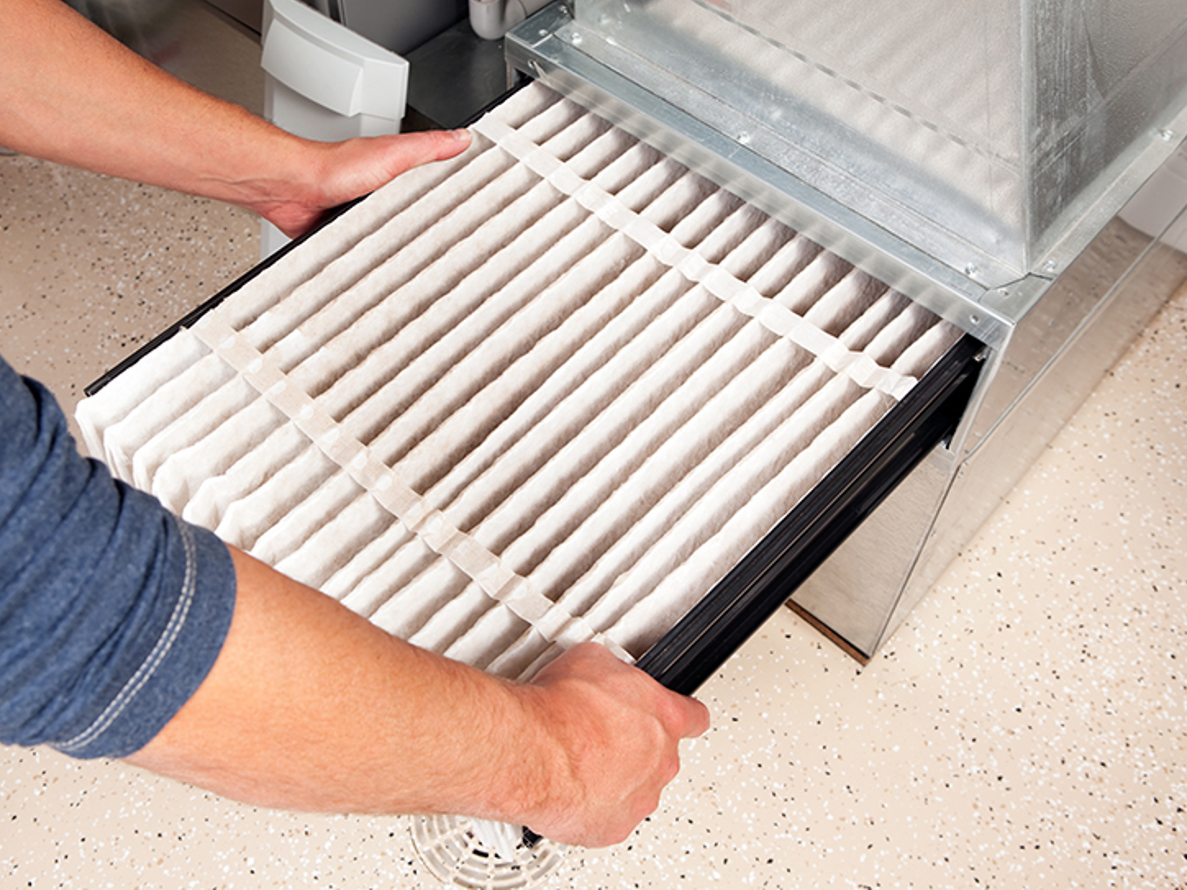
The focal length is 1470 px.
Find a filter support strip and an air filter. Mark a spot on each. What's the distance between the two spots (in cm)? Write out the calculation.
Filter support strip: at (695, 266), depth ≈ 115.3 cm
Air filter: at (523, 395), depth ≈ 110.3 cm
Offset across the image ≈ 16.8 cm
Depth offset = 115.3 − 110.3 = 5.0 cm
Total distance = √(offset across the image² + depth offset²) = √(16.8² + 5.0²) = 17.5 cm
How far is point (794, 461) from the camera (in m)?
1.04
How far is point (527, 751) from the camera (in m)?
0.90
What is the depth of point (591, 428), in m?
1.07
